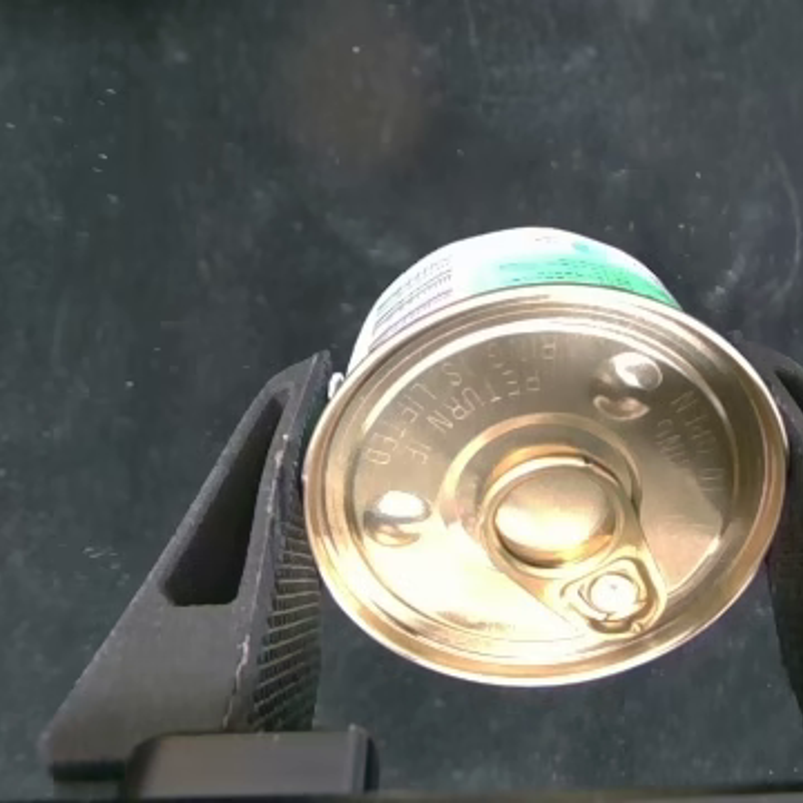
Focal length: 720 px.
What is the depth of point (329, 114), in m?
0.141
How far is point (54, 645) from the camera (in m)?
0.127
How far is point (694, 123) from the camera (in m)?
0.161
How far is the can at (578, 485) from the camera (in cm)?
9.9
